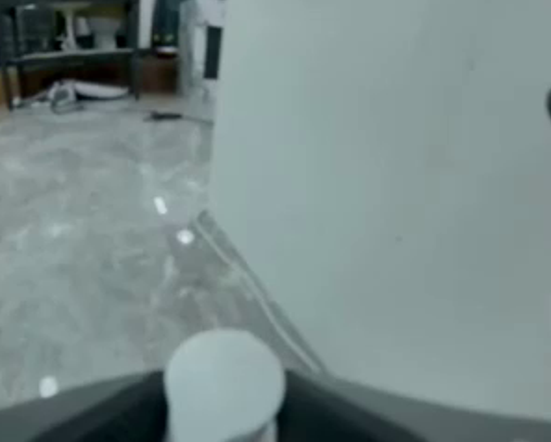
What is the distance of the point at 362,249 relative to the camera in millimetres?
305

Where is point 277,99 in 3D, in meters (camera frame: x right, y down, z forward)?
(0.006, -0.170, 0.380)

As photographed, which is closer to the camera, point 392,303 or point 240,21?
point 392,303

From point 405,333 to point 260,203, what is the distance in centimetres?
28.5

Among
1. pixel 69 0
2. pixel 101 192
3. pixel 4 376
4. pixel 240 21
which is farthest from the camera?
pixel 69 0

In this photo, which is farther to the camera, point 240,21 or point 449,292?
point 240,21

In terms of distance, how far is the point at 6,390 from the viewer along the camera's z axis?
0.21m

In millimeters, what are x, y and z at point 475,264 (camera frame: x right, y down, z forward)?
(163, 33, 208)

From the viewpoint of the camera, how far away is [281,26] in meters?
0.34

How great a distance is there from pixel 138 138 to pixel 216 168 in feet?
2.28

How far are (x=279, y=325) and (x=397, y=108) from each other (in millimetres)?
329

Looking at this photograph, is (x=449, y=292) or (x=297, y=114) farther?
(x=297, y=114)

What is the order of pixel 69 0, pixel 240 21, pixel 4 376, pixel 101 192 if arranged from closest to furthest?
pixel 4 376 → pixel 240 21 → pixel 101 192 → pixel 69 0

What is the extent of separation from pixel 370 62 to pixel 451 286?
219mm

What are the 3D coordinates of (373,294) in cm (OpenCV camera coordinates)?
(10.8, 7.8, 29.8)

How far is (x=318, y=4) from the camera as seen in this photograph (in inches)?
11.26

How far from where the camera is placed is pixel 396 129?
25.2cm

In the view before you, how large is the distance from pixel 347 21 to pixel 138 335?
463 millimetres

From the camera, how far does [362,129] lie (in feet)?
0.93

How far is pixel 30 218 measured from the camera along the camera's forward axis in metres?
0.49

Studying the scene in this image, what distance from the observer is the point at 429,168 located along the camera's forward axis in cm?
23.3

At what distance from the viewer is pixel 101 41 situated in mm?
1919

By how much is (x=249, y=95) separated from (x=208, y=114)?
133.5 cm
